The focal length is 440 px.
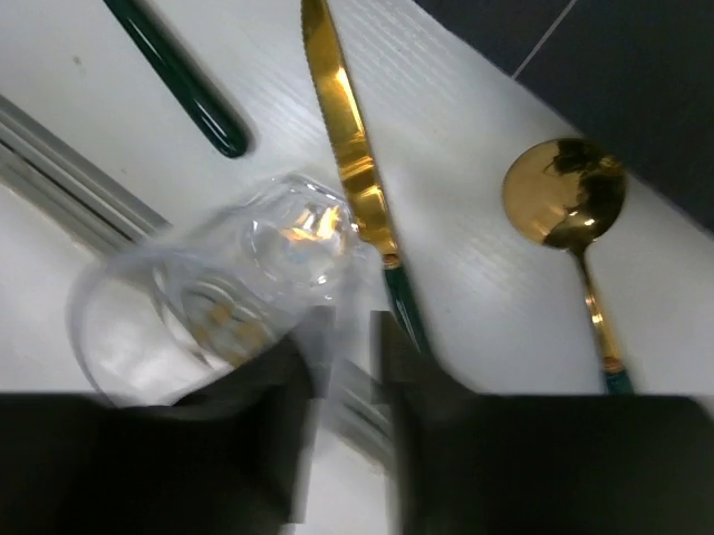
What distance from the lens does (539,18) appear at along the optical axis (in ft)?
0.437

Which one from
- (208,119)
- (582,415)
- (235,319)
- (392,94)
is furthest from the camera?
(235,319)

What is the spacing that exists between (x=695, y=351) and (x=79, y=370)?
36.5cm

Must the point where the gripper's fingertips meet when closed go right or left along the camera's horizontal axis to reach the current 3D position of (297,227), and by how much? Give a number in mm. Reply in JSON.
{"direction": "left", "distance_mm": 26}

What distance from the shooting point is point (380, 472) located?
25.8cm

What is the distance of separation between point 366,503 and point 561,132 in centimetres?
24.3

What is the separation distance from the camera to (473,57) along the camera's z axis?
149 millimetres

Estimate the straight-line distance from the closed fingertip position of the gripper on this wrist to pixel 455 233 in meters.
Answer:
0.062

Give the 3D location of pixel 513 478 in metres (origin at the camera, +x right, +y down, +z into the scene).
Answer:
(0.010, 0.015, 0.030)

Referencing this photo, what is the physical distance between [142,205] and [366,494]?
0.215 m

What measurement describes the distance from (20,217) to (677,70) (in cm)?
32.0

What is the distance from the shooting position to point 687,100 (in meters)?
0.133

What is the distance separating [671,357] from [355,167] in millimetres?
152

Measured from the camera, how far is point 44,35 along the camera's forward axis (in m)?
0.197

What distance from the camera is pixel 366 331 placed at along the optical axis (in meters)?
0.221

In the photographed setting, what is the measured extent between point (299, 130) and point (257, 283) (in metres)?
0.084

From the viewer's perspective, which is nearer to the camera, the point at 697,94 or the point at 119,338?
the point at 697,94

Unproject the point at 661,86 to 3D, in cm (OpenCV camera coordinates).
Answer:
(9.0, -5.5, 13.3)

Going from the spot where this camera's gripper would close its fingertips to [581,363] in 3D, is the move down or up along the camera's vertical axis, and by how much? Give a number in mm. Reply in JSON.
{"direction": "down", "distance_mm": 25}

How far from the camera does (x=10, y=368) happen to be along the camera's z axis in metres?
0.337

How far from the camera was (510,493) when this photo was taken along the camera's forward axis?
2.9cm

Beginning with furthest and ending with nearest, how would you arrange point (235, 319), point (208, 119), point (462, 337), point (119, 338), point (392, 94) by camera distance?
point (119, 338) > point (235, 319) > point (462, 337) > point (208, 119) > point (392, 94)

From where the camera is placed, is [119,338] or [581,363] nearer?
[581,363]

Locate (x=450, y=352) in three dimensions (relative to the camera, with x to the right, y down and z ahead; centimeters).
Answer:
(4.0, 4.3, 21.1)

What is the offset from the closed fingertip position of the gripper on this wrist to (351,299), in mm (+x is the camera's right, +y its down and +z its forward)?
(-1, -2, 65)

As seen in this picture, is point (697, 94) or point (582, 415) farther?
point (697, 94)

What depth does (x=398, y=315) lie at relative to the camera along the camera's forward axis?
8.00 inches
